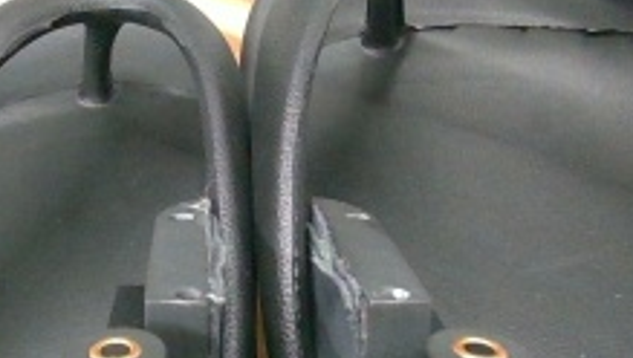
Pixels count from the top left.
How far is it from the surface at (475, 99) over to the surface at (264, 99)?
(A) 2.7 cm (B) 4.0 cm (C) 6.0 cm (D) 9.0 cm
(D)
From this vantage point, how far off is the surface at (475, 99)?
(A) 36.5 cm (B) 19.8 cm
(B)
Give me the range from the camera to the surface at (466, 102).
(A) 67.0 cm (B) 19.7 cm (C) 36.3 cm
(B)
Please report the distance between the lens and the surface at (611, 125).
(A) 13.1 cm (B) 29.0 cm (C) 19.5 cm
(C)
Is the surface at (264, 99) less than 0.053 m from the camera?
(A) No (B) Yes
(A)
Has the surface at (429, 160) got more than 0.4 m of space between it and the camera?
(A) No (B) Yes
(A)
